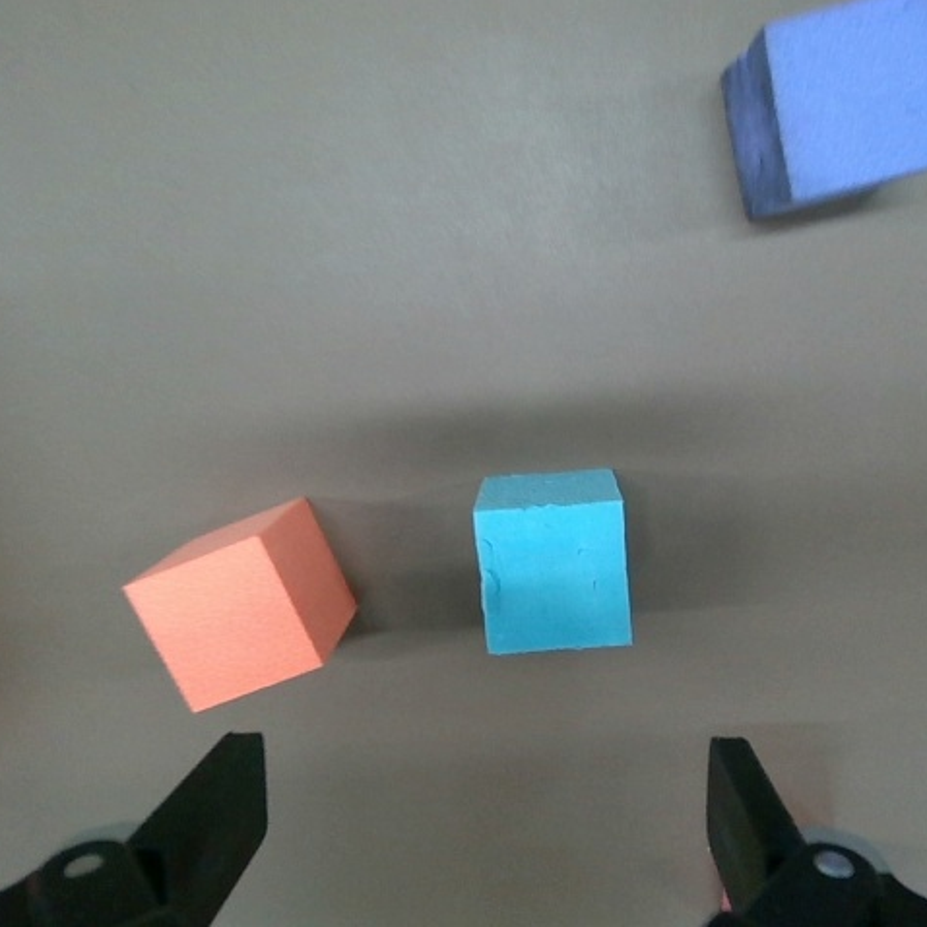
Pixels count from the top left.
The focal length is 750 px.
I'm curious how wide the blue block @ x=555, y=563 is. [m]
0.06 m
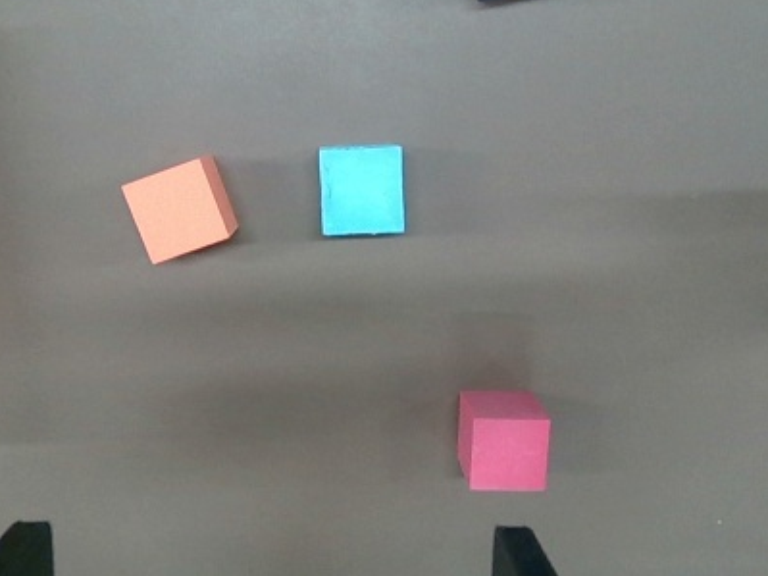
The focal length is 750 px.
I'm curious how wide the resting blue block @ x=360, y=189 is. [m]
0.06 m
